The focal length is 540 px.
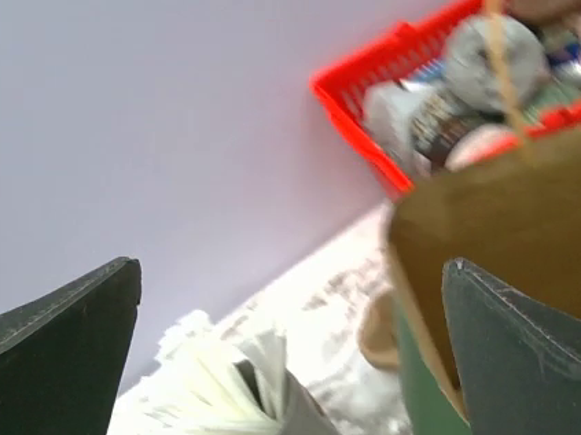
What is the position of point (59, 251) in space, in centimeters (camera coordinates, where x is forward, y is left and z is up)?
(68.5, 28.9, -4.3)

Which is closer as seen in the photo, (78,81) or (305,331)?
(78,81)

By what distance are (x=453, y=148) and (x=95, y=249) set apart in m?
0.46

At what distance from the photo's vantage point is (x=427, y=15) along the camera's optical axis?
2.444ft

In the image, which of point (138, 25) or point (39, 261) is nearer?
point (138, 25)

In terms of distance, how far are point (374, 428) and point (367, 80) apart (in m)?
0.44

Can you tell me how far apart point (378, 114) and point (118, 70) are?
12.35 inches

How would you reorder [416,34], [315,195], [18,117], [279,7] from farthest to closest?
[315,195]
[416,34]
[279,7]
[18,117]

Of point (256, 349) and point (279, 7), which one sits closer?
point (256, 349)

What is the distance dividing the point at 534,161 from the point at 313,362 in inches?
20.03

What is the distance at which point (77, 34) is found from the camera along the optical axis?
22.98 inches

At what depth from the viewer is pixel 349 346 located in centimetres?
69.1

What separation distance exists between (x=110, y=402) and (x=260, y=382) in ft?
1.38

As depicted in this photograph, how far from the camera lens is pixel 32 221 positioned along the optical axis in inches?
25.75

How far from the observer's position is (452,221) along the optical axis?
0.836 feet

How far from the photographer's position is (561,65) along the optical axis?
0.66 m

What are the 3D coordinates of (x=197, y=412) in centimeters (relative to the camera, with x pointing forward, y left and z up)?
(49.1, 8.4, -17.5)

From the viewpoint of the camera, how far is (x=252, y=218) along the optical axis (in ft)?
2.56

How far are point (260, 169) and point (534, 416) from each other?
0.67 meters

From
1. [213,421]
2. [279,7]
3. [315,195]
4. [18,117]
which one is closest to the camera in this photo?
[213,421]

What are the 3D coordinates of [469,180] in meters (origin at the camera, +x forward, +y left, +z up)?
(0.245, -0.083, 0.017)

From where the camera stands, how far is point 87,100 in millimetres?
618

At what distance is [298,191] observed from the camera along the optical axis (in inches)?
31.18
